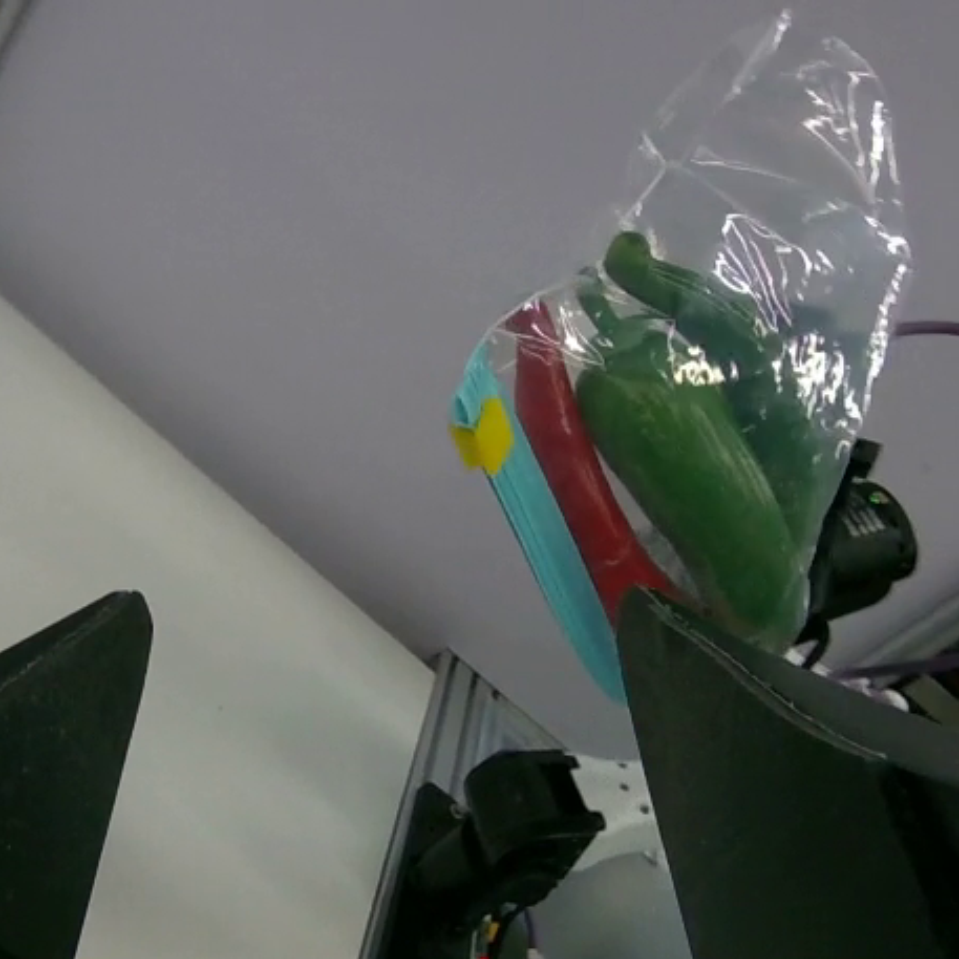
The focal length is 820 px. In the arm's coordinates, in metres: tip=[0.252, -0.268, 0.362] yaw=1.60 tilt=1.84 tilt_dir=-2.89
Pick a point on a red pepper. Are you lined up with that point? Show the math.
Red pepper: at (617, 561)
Spot straight below the gripper: below the picture
Offset right in the picture: about 0.068 m
Offset up in the picture: about 0.061 m
Picture right, in the arm's axes = (cos(yaw), sin(yaw)) = (cos(1.60), sin(1.60)) = (-0.029, 1.000)
Picture up, in the arm's axes = (-sin(yaw), cos(yaw)) = (-1.000, -0.029)
Move = offset right * picture right + offset up * picture up = 0.068 * (-0.029, 1.000) + 0.061 * (-1.000, -0.029) = (-0.063, 0.066) m
Goal = tip + move = (0.252, -0.268) + (-0.063, 0.066) = (0.189, -0.202) m
Length of the move = sqrt((-0.063)^2 + 0.066^2) = 0.091 m
Lined up (within 0.02 m)? 0.091 >= 0.02, so no
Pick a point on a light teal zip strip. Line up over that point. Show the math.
Light teal zip strip: at (519, 483)
Spot straight below the gripper: below the picture
Offset right in the picture: about 0.034 m
Offset up in the picture: about 0.066 m
Picture right, in the arm's axes = (cos(yaw), sin(yaw)) = (cos(1.60), sin(1.60)) = (-0.029, 1.000)
Picture up, in the arm's axes = (-sin(yaw), cos(yaw)) = (-1.000, -0.029)
Move = offset right * picture right + offset up * picture up = 0.034 * (-0.029, 1.000) + 0.066 * (-1.000, -0.029) = (-0.067, 0.032) m
Goal = tip + move = (0.252, -0.268) + (-0.067, 0.032) = (0.185, -0.236) m
Length of the move = sqrt((-0.067)^2 + 0.032^2) = 0.074 m
Lined up before the move (within 0.02 m)? 0.074 >= 0.02, so no
